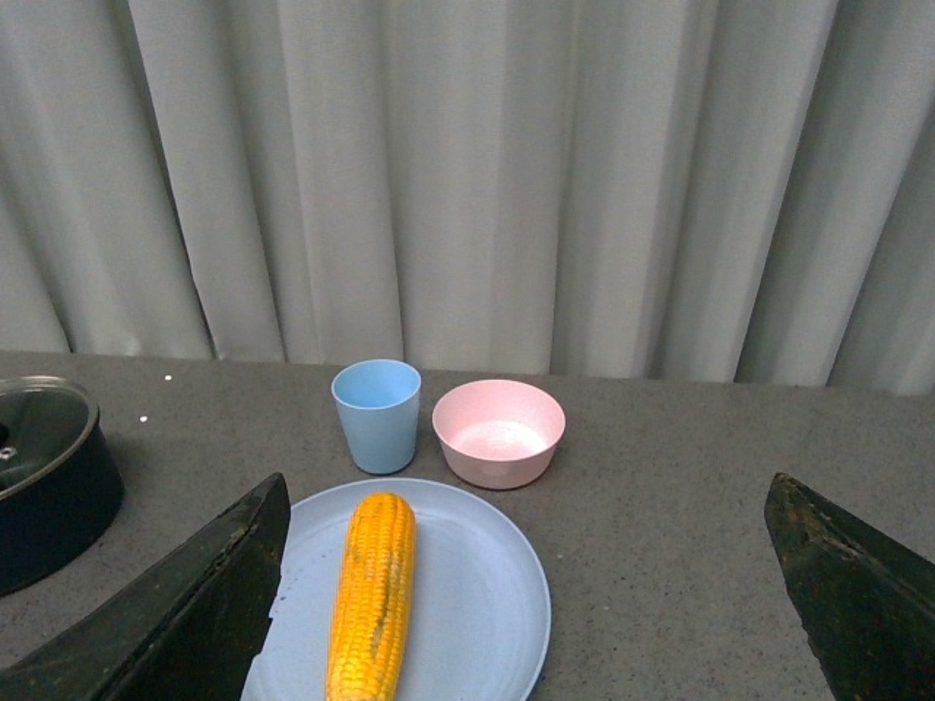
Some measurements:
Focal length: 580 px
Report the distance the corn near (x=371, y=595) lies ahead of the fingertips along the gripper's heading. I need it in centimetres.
About 16.0cm
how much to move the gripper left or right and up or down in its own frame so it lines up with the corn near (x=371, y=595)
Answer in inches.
Left by 2.7in, down by 9.3in
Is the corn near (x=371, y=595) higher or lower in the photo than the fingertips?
Lower
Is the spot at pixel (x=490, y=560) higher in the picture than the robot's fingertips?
No
